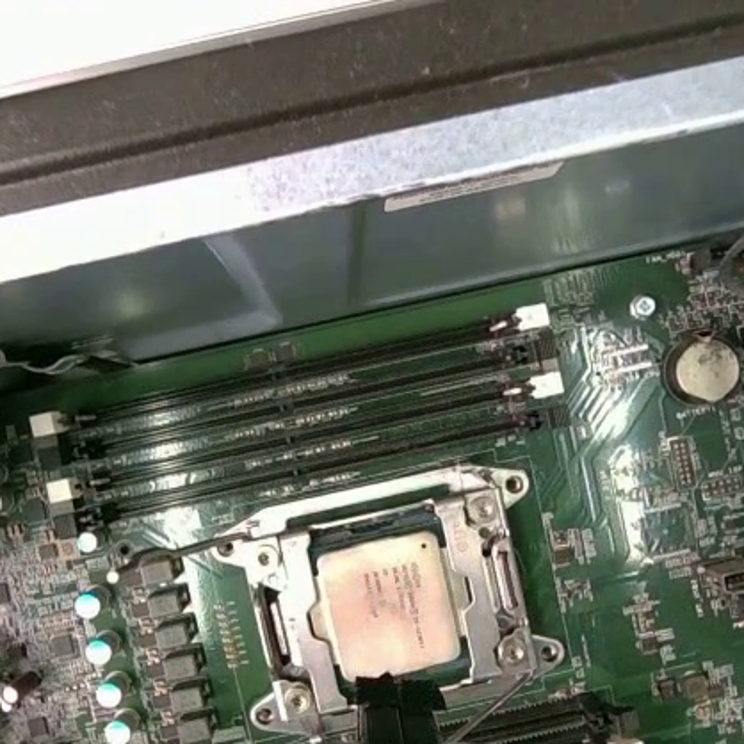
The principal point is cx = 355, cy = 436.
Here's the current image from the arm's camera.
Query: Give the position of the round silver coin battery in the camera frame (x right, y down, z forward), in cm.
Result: [10.8, -2.1, 21.9]
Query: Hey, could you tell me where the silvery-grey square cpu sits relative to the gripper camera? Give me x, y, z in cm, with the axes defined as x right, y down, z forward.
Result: [1.1, 5.2, 21.8]
